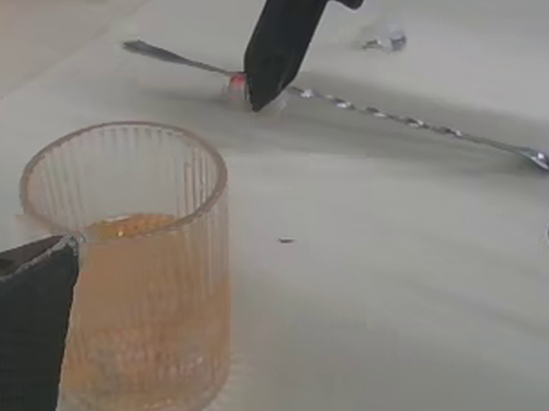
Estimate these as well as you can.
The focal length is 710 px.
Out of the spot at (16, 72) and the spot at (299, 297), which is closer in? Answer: the spot at (299, 297)
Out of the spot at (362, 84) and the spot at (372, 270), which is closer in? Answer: the spot at (372, 270)
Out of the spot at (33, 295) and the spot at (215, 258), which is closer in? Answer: the spot at (33, 295)
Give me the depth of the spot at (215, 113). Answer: 440 millimeters
